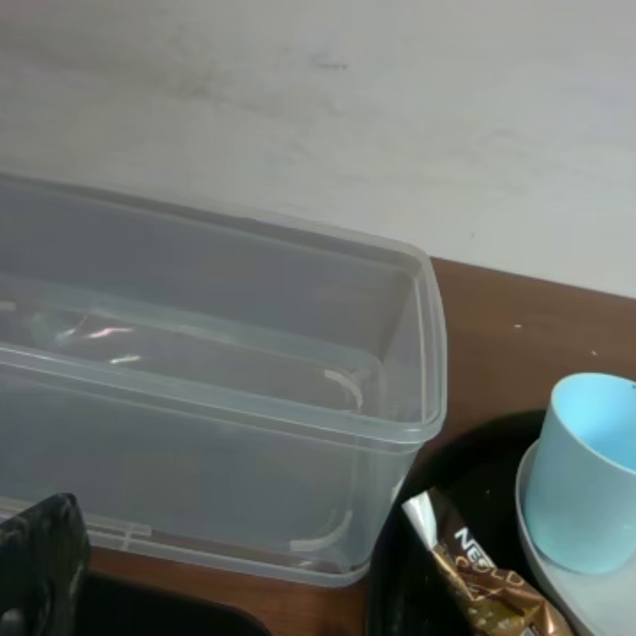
<question>Sideways adjustment for the gold-brown foil wrapper at [504, 608] (metres)? Answer in a sentence.</question>
<answer>I'd say 0.060 meters right.</answer>
<question>how far ahead of the gripper tips is the gold-brown foil wrapper at [504, 608] along its axis
(in metres) Tell me briefly.</question>
<answer>0.099 meters ahead.</answer>
<question>Is the light-blue cup at [622, 444] rightward of where the gripper currently is?</question>
<answer>yes</answer>
<question>remaining gripper advance to the light-blue cup at [622, 444] (metres)? Tell me briefly.</question>
<answer>0.179 meters from the fingertips.</answer>
